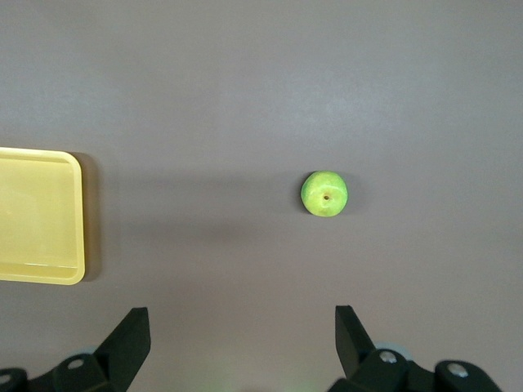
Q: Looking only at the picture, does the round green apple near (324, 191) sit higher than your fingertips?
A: Yes.
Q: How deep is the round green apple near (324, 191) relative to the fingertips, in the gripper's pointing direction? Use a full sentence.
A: Depth-wise, along the approach, the round green apple near (324, 191) lies in front of the fingers by 37.3 centimeters.
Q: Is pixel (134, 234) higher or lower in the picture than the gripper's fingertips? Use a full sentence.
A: Pixel (134, 234) is higher in the picture.
